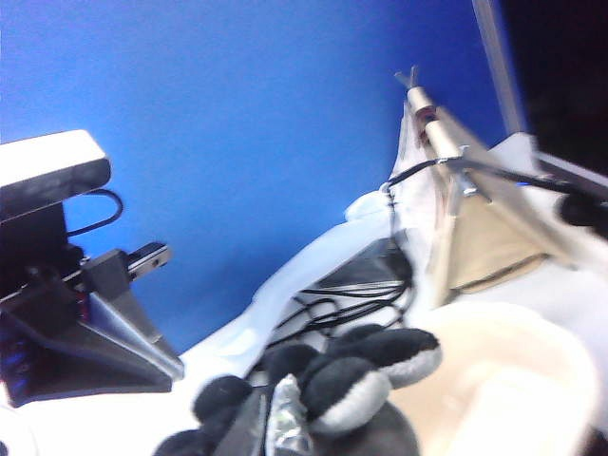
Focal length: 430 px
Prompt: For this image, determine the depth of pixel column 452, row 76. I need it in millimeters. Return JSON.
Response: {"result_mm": 518}

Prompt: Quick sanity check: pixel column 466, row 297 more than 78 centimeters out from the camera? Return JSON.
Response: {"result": false}

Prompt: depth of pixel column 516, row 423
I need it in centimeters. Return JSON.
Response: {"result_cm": 26.5}

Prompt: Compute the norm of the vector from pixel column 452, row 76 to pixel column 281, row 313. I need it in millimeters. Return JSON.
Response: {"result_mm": 343}

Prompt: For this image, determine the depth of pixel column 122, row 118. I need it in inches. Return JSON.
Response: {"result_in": 16.6}

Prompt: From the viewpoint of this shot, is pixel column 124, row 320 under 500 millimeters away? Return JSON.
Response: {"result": true}

